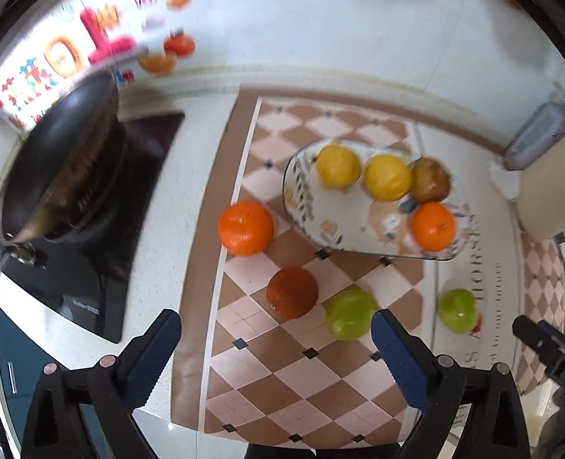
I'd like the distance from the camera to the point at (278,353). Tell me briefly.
The camera is 248 mm from the point at (278,353).
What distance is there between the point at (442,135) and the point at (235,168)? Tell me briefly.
Around 390 mm.
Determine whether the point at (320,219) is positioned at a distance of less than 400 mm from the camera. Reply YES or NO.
YES.
